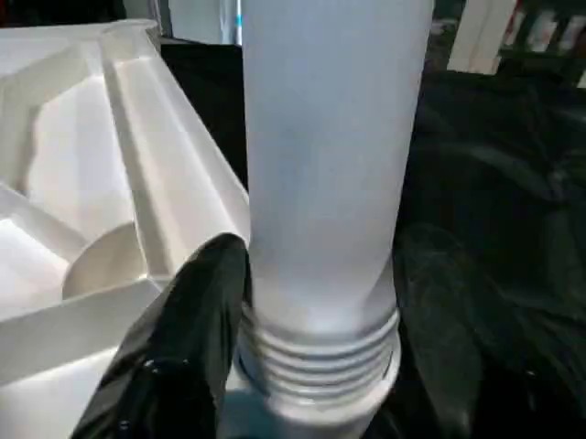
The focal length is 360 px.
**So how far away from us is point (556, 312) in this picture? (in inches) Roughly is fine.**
8

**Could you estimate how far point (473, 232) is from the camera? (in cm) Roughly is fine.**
25

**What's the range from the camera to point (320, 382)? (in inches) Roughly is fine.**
4

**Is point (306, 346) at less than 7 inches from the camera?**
Yep

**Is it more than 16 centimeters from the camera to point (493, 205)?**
Yep

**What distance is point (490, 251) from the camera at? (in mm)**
235

